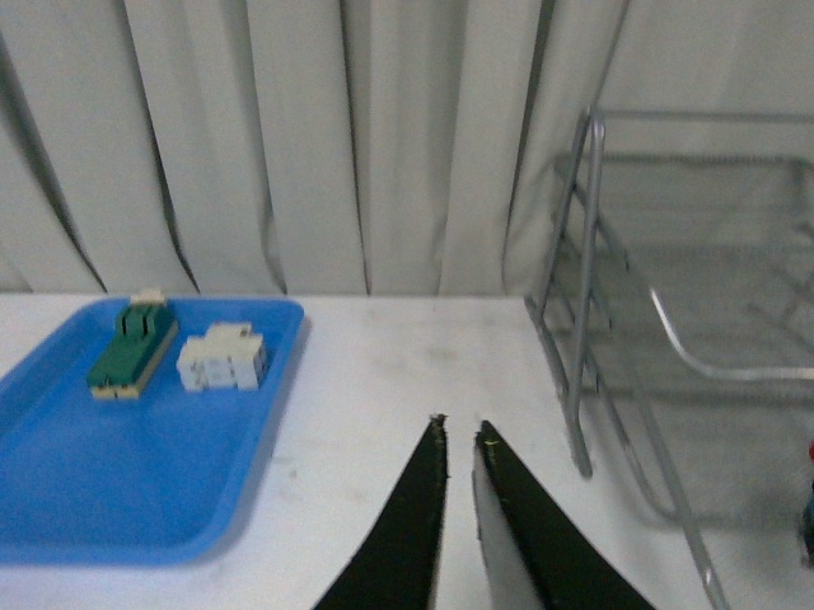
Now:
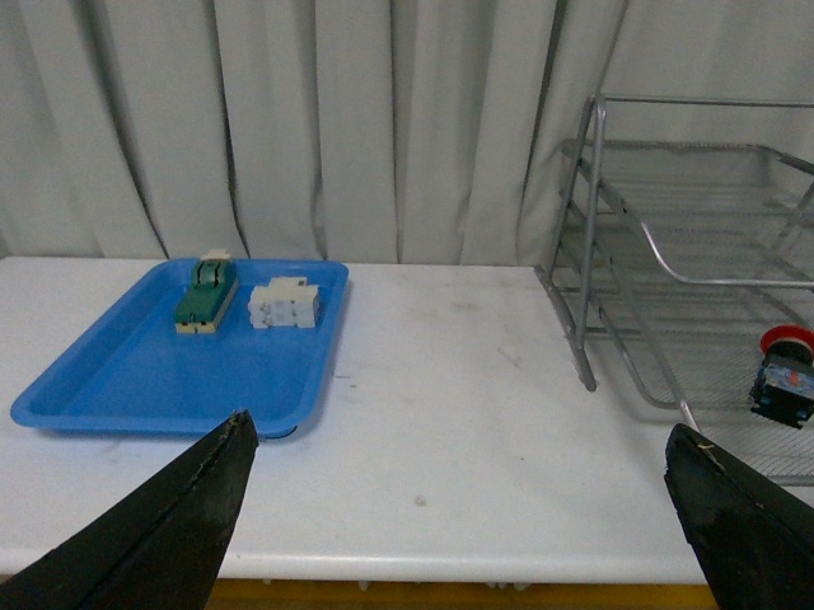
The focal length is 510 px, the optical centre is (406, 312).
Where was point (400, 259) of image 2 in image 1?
[369, 291]
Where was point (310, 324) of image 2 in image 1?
[253, 384]
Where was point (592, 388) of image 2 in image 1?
[587, 473]
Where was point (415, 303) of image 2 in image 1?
[381, 349]
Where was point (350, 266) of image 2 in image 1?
[308, 302]
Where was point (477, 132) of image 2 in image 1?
[452, 148]
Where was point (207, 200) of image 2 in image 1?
[141, 229]
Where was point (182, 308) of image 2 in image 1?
[98, 369]
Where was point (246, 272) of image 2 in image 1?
[186, 314]
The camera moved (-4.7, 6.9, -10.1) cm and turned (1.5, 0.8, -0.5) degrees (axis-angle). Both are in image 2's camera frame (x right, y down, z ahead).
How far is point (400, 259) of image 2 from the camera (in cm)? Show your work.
Match in image 1: (369, 291)
Lens distortion: small
Corrected for the turn = (369, 291) rotated by (-1.5, -0.8, 0.5) degrees = (362, 304)
Parallax in y = 304 - 259 = 45 px
Pixels from centre = 304 - 312 = -8 px
Depth = (focal length × move down - pixels from centre × move ahead) / parallax = (510 × 6.9 - (-8) × (-10.1)) / 45 = (3519 - 80.8) / 45 = 3438.2 / 45 = 76.4 cm
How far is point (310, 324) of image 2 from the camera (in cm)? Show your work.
Match in image 1: (253, 384)
Lens distortion: small
Corrected for the turn = (253, 384) rotated by (-1.5, -0.8, 0.5) degrees = (244, 397)
Parallax in y = 397 - 324 = 73 px
Pixels from centre = 397 - 312 = 85 px
Depth = (focal length × move down - pixels from centre × move ahead) / parallax = (510 × 6.9 - 85 × (-10.1)) / 73 = (3519 - (-858.5)) / 73 = 4377.5 / 73 = 60.0 cm
